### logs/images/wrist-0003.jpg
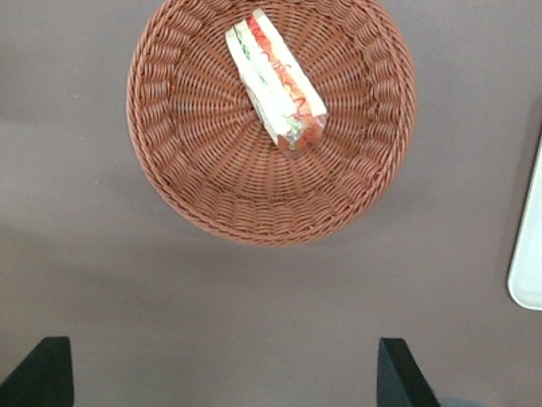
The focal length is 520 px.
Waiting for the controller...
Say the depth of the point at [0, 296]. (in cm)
~63.2 centimeters.

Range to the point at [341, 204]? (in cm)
~56.6 centimeters.

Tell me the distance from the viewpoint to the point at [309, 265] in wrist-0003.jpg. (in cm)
~62.0 centimeters.

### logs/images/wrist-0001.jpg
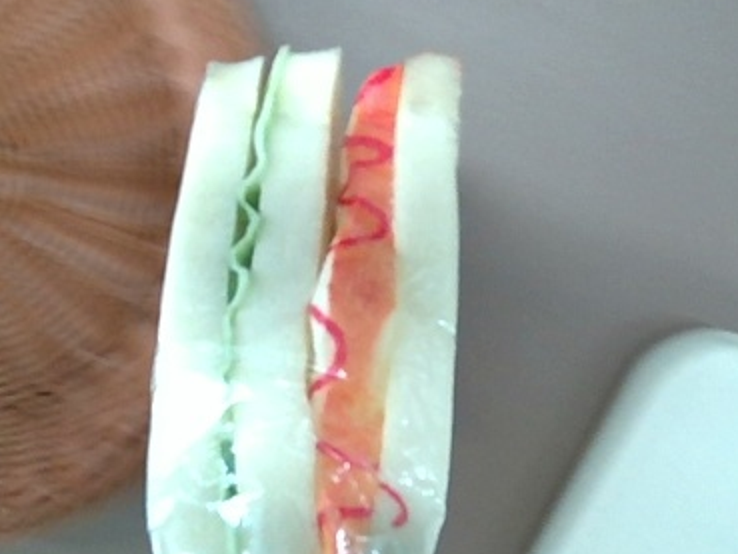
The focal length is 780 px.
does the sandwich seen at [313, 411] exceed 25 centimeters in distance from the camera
No.

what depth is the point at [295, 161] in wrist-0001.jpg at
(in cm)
~11.7 centimeters.

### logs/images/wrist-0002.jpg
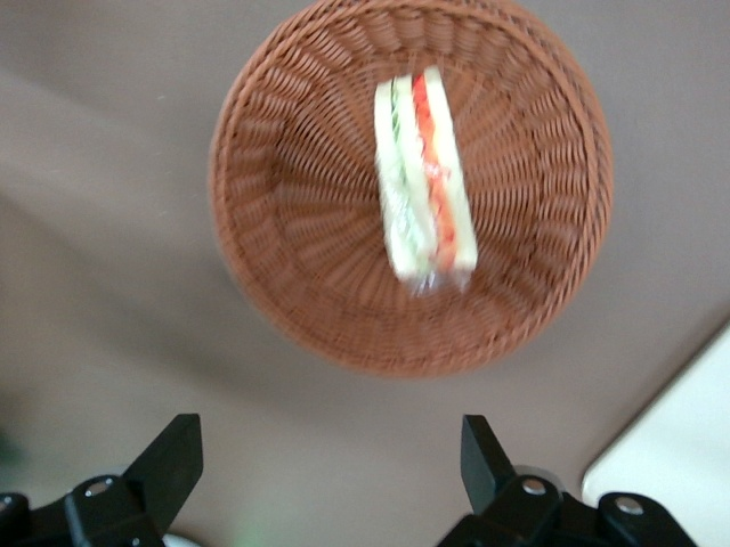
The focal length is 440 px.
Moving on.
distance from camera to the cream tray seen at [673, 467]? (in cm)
~44.7 centimeters.

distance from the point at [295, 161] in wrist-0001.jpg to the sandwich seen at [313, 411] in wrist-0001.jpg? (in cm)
~3.8 centimeters.

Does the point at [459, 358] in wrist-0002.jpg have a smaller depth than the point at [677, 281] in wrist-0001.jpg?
No.

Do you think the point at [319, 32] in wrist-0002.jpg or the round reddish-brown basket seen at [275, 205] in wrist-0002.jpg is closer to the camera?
The point at [319, 32] in wrist-0002.jpg.

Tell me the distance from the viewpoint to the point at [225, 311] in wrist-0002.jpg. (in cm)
~43.5 centimeters.

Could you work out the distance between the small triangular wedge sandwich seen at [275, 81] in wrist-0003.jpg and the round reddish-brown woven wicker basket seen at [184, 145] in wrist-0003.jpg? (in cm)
~15.3 centimeters.

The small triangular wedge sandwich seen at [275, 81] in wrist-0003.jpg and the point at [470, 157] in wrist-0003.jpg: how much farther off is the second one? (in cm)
~11.5 centimeters.

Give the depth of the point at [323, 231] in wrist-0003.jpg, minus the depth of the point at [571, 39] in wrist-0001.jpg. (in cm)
25.9 centimeters.

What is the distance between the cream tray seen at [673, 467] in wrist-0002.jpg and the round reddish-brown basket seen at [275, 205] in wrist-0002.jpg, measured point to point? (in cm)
~47.1 centimeters.

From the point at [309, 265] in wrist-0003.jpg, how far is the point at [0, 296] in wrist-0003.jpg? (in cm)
~37.6 centimeters.

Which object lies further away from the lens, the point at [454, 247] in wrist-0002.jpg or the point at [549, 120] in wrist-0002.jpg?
The point at [549, 120] in wrist-0002.jpg.

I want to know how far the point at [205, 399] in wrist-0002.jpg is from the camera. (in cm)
~47.9 centimeters.

